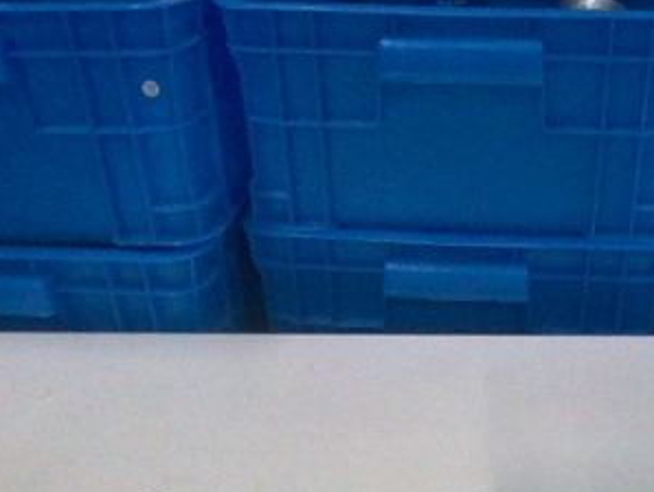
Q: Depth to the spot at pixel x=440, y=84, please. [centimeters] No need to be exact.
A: 58 cm.
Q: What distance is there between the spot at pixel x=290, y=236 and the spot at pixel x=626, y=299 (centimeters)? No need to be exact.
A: I'd say 25 cm.
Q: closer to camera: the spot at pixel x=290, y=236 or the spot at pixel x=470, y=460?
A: The spot at pixel x=470, y=460 is closer.
